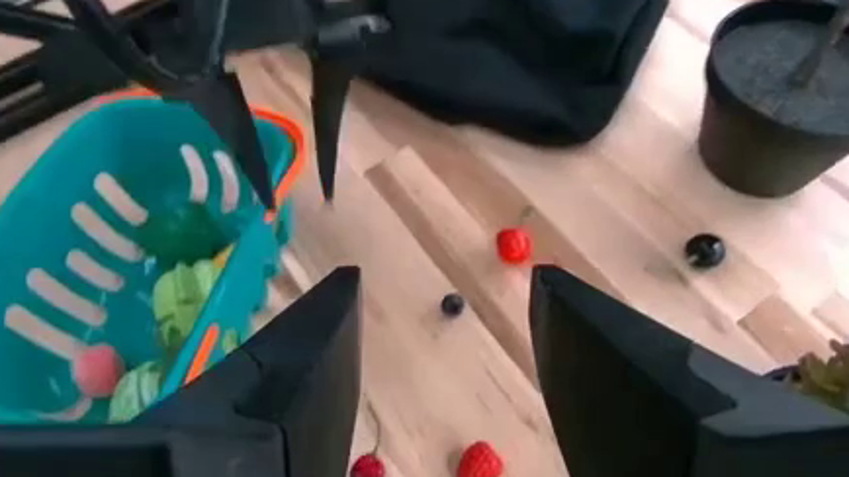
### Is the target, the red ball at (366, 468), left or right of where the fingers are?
left

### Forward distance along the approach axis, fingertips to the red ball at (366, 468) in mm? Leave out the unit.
189

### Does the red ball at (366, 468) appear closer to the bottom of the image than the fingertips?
yes

